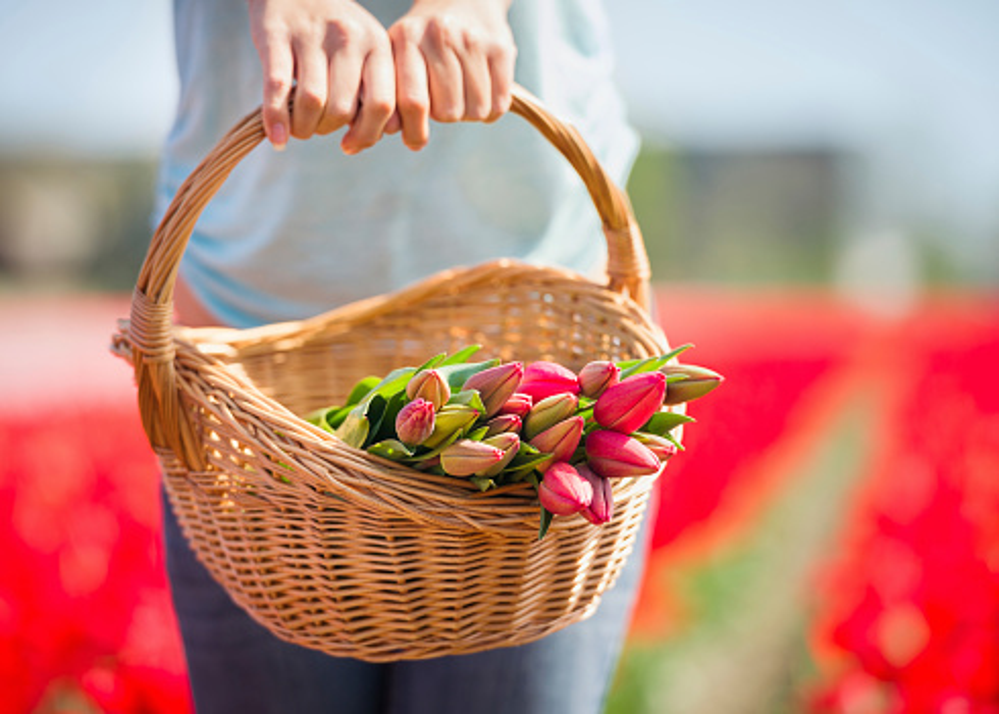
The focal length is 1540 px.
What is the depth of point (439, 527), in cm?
101.9
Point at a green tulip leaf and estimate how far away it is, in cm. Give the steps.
Position in the image: (463, 372)
Edges: (441, 376), (498, 362)
Apparent span = √((498 − 441)² + (376 − 362)²) = 59 px
True span ≈ 4.3 cm
Distance from the camera = focal length × true span ÷ apparent span = 1540 × 4.3 ÷ 59 = 112.2 cm
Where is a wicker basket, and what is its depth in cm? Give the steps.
Position in the image: (359, 504)
Edges: (147, 431), (653, 480)
Apparent span = √((653 − 147)² + (480 − 431)²) = 508 px
True span ≈ 36.0 cm
Distance from the camera = focal length × true span ÷ apparent span = 1540 × 36.0 ÷ 508 = 109.1 cm
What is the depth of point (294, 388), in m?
1.380
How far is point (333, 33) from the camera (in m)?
1.045
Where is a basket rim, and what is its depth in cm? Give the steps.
Position in the image: (359, 464)
Edges: (115, 349), (657, 476)
Apparent span = √((657 − 115)² + (476 − 349)²) = 557 px
True span ≈ 36.8 cm
Distance from the camera = focal length × true span ÷ apparent span = 1540 × 36.8 ÷ 557 = 101.7 cm
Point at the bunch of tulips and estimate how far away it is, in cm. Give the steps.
Position in the image: (524, 423)
Edges: (312, 419), (684, 423)
Apparent span = √((684 − 312)² + (423 − 419)²) = 372 px
True span ≈ 24.4 cm
Distance from the camera = focal length × true span ÷ apparent span = 1540 × 24.4 ÷ 372 = 101.0 cm
